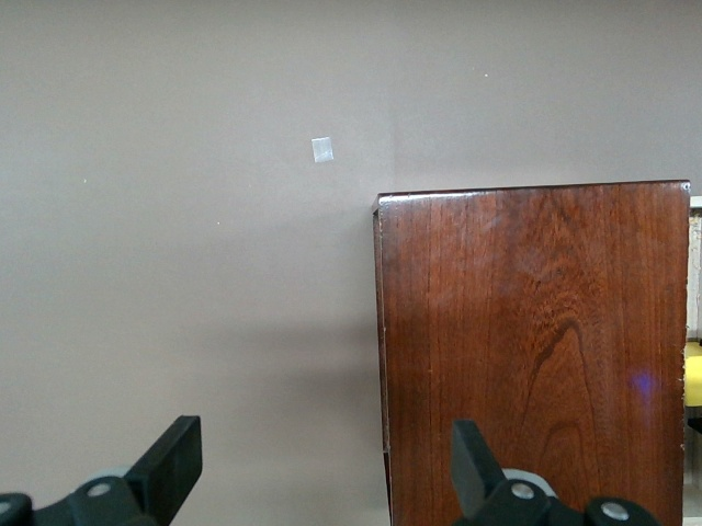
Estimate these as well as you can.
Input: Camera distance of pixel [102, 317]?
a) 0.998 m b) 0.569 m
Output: b)
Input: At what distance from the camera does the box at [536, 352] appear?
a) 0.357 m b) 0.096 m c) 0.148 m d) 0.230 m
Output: a)
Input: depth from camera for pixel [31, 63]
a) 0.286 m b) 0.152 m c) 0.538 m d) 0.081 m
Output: c)
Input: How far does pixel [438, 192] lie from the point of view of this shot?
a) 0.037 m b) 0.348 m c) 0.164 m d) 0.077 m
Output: b)
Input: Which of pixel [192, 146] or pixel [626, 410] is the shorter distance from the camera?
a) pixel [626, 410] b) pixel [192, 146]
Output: a)
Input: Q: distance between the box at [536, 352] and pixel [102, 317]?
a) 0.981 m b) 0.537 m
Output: b)
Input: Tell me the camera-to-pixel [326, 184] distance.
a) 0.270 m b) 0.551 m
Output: b)
